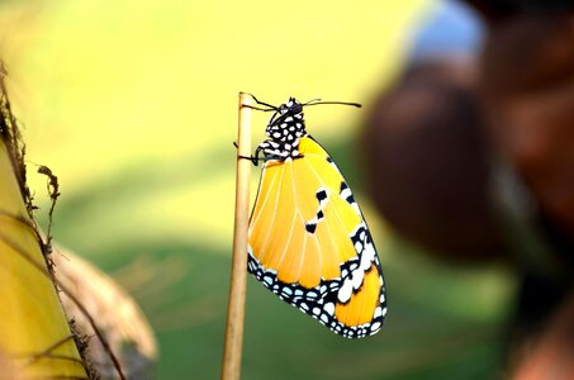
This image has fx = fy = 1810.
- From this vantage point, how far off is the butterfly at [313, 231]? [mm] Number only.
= 327
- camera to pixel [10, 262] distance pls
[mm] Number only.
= 297
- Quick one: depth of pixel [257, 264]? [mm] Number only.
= 324
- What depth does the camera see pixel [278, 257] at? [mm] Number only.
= 324
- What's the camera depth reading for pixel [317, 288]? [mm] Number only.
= 326
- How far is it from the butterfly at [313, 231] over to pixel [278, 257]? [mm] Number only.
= 8
